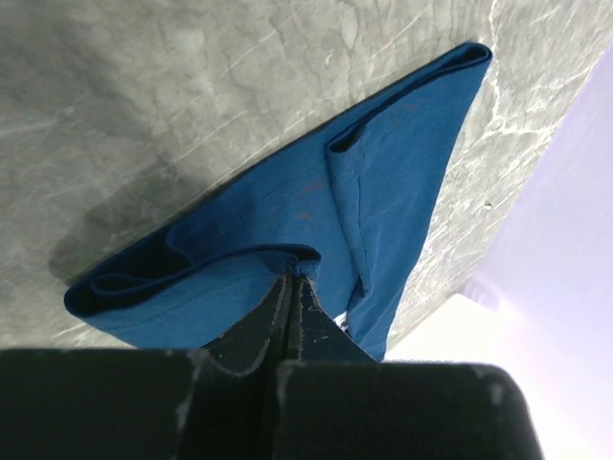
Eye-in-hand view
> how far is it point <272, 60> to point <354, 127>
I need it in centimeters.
6.3 cm
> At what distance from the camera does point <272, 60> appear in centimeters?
13.8 cm
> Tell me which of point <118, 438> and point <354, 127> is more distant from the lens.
point <354, 127>
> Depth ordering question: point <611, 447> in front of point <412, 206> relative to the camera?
nope
